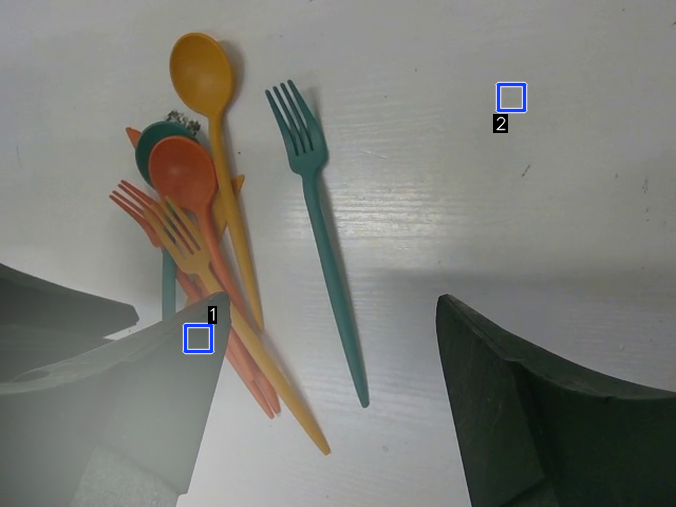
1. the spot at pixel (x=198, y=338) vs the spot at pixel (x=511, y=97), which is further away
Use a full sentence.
Between the spot at pixel (x=198, y=338) and the spot at pixel (x=511, y=97), the more distant from the lens is the spot at pixel (x=511, y=97).
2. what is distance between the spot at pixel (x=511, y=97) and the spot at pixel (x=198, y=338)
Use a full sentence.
From the spot at pixel (x=511, y=97) to the spot at pixel (x=198, y=338) it is 16.5 cm.
